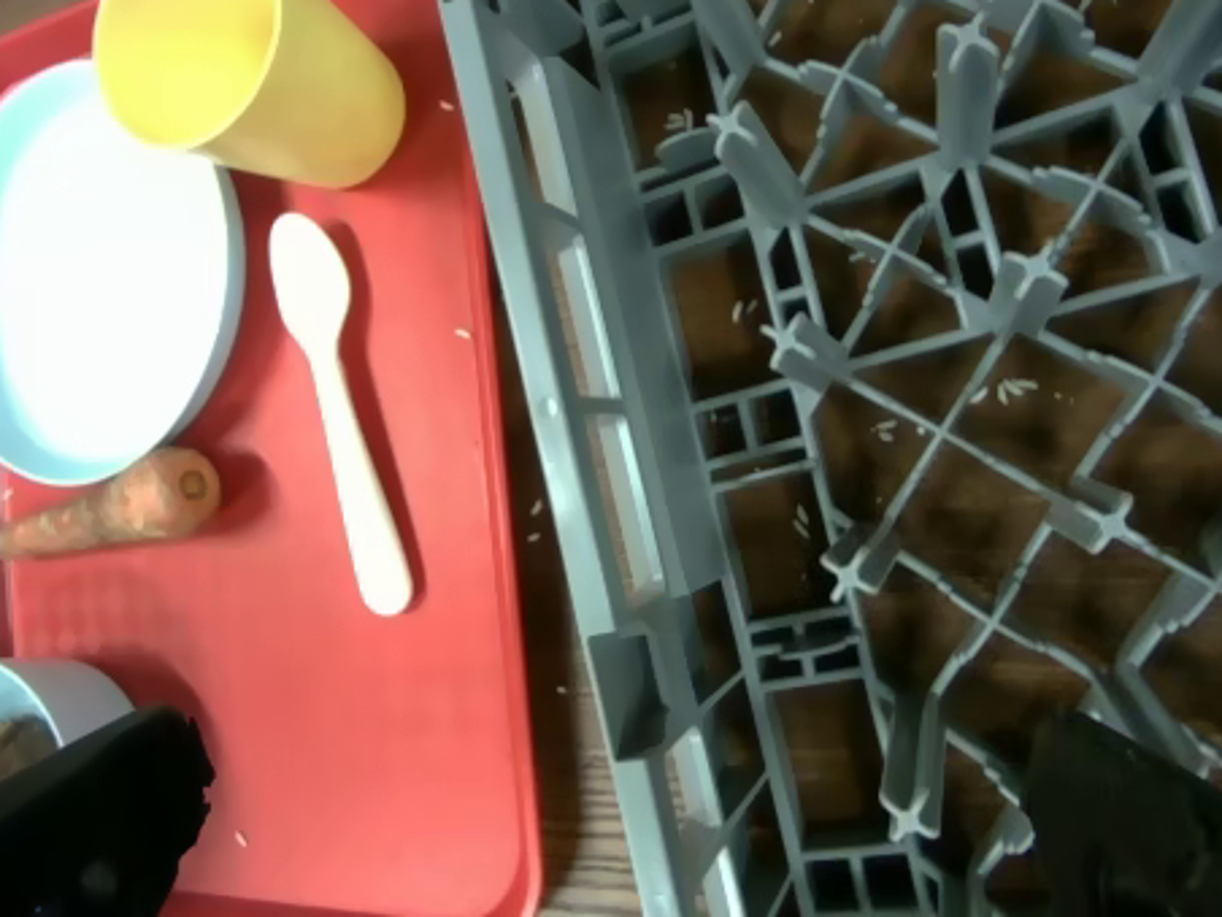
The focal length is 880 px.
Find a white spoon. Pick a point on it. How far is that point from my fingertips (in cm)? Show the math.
Where the fingertips would meet: at (609, 749), depth ≈ 9.5 cm
White spoon: at (309, 271), depth ≈ 34.1 cm
Forward = object depth − fingertip depth = 34.1 − 9.5 = 24.6 cm
Right of the fingertips ≈ -11.7 cm
Down from the fingertips ≈ -9.5 cm
Straight-line distance = √(forward² + right² + down²) = √(24.6² + (-11.7)² + (-9.5)²) = 28.8 cm
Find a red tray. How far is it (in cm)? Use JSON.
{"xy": [358, 710], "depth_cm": 34.0}
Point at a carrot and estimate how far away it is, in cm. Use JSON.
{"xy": [152, 507], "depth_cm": 33.9}
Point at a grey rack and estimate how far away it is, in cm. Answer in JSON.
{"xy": [615, 209], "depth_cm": 26.6}
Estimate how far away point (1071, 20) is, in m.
0.229
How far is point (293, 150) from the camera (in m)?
0.298
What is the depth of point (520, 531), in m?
0.319
